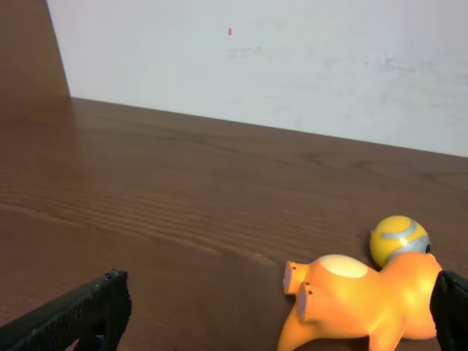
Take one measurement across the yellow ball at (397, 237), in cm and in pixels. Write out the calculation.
Physical size ≈ 5.4 cm
Opposite edges: (370, 246), (424, 229)
Apparent size = √((424 − 370)² + (246 − 229)²) = 57 px
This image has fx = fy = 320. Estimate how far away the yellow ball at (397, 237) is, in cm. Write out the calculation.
Depth = focal length × physical size ÷ apparent size = 320 × 5.4 ÷ 57 = 30.3 cm
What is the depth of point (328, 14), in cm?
49.9
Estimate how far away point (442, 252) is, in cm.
36.5
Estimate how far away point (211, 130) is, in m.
0.585
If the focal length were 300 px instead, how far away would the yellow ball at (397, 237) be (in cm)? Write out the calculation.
Depth = focal length × physical size ÷ apparent size = 300 × 5.4 ÷ 57 = 28.4 cm
